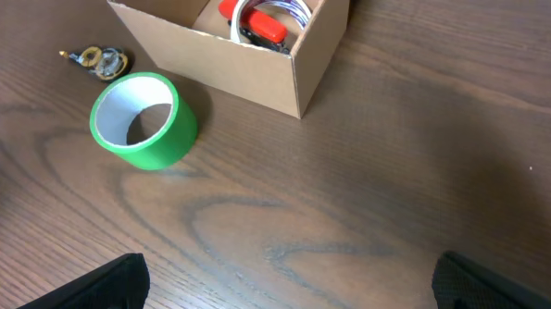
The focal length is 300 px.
Suppose a light puff of air blows the red box cutter @ (266, 26) slightly toward the camera's right. Do the red box cutter @ (266, 26) and the green tape roll @ (140, 91) end up further apart or closer together?
further apart
If a caption for this image read 'the red box cutter @ (266, 26) is on the right, the green tape roll @ (140, 91) is on the left', would the caption contain an error?
no
With y measured upward from the image's bottom edge, which of the red box cutter @ (266, 26) or the green tape roll @ (140, 91) comes first when sorting by y ascending?
the green tape roll
